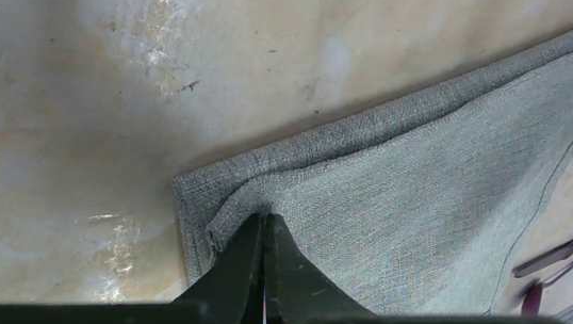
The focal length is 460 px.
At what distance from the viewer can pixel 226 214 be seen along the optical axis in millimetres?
136

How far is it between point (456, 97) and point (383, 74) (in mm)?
42

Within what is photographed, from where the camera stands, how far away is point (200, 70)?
0.11 metres

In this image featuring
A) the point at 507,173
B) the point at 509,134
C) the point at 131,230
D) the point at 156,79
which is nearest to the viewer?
the point at 156,79

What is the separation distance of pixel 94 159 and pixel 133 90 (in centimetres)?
1.9

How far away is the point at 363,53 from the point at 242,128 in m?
0.04

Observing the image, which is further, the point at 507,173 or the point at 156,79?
the point at 507,173

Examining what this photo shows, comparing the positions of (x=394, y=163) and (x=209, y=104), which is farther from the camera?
(x=394, y=163)

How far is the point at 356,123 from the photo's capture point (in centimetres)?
15.1

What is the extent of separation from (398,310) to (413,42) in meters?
0.16

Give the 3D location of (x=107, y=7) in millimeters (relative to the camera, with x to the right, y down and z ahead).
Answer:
(-36, -30, 89)

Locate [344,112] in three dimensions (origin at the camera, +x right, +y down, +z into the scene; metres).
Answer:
(0.018, -0.016, 0.149)

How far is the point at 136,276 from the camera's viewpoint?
0.442 feet

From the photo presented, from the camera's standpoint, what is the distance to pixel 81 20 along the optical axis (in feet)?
0.29

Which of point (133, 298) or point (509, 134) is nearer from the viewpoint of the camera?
point (133, 298)

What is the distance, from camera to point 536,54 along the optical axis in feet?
0.64

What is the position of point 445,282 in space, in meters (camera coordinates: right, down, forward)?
(0.096, 0.073, 0.282)

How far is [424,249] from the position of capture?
0.772ft

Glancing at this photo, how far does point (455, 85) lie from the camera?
0.569ft

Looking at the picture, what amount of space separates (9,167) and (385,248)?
159mm

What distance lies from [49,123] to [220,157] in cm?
4.7

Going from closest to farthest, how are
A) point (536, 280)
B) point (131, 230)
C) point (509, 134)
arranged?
point (131, 230)
point (509, 134)
point (536, 280)

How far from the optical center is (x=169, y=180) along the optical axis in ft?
0.40
